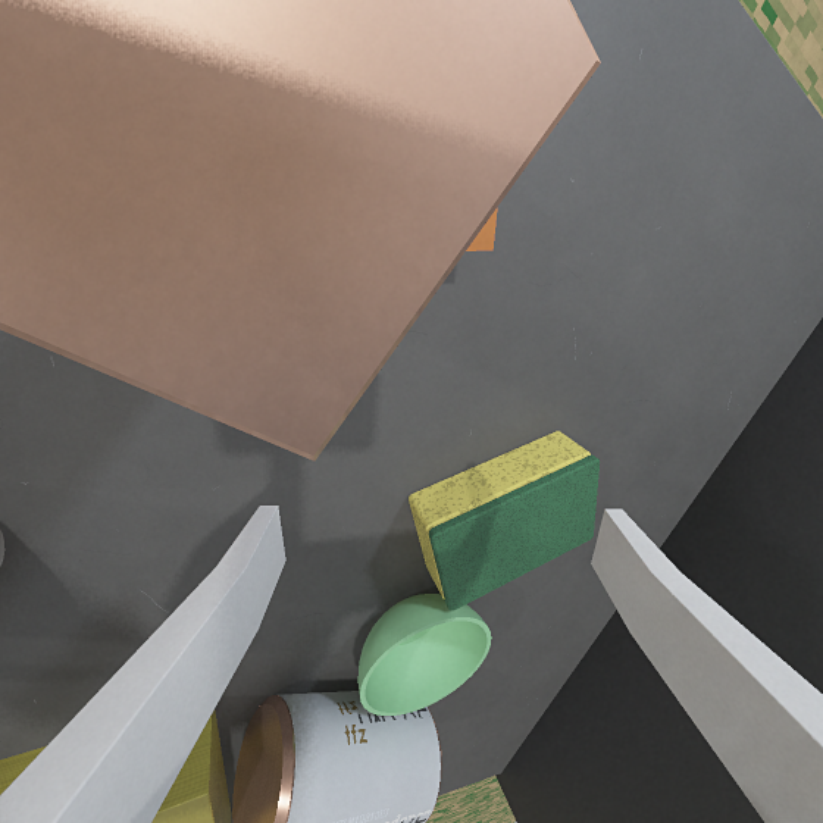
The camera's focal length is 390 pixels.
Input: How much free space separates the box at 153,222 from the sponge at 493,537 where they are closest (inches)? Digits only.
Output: 5.3
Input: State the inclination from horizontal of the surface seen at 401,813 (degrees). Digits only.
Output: 19
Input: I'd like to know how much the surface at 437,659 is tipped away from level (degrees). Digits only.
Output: 59
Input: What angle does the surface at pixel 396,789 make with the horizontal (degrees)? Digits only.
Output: 40
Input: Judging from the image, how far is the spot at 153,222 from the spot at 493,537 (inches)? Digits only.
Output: 8.2
